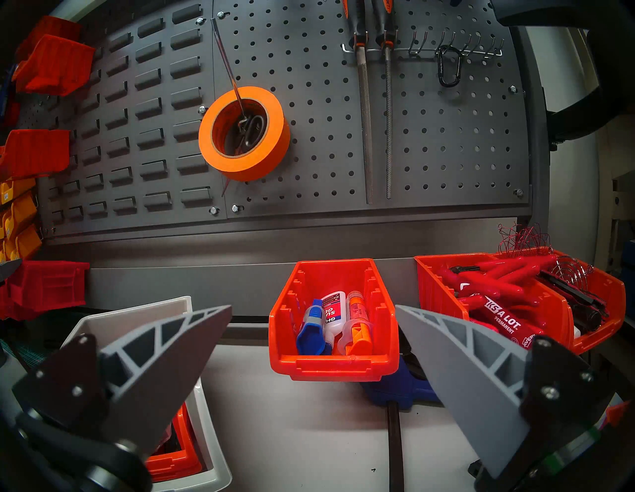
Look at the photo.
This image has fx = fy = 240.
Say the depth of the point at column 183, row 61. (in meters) About 0.322 m.
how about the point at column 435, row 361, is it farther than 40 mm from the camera Yes.
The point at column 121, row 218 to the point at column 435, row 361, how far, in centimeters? About 50.0 cm.
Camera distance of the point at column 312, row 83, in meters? About 0.314 m.
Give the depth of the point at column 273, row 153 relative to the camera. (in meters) About 0.286 m.
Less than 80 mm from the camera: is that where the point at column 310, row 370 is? No.
